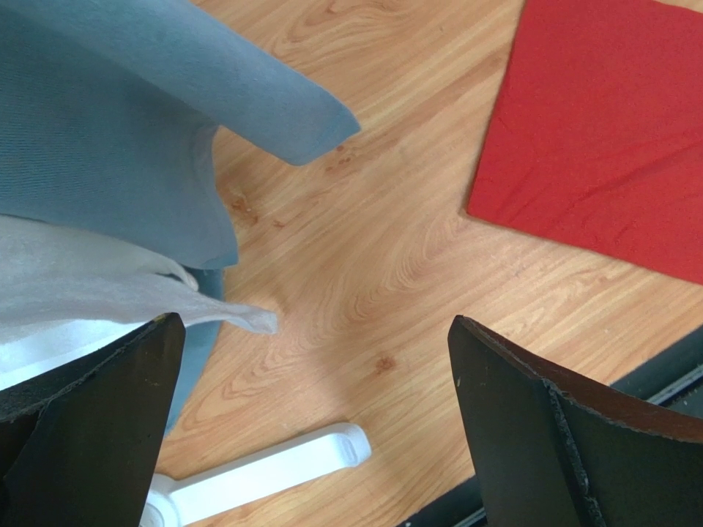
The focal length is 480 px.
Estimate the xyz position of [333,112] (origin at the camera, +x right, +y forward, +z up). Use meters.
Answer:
(-0.009, 0.218, 0.069)

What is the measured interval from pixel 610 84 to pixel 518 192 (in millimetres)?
111

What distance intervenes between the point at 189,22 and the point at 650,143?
390mm

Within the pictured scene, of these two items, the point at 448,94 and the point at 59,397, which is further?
the point at 448,94

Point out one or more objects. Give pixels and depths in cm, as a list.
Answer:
- blue cloth (63,121): 13.0 cm

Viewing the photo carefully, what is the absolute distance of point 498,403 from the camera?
11.2 centimetres

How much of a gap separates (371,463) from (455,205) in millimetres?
220

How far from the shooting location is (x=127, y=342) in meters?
0.11

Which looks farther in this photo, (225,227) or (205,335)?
(205,335)

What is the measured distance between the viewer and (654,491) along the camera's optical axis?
6.2cm

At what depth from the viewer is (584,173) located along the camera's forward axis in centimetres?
38.7

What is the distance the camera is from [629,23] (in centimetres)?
38.6

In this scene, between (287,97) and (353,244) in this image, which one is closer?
(287,97)

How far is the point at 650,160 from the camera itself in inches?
15.33

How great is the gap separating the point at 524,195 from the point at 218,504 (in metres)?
0.34

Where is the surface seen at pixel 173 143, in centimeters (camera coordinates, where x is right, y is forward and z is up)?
(-8.4, 21.8, 5.7)

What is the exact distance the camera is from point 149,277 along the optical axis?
214 millimetres

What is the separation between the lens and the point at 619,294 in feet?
1.29
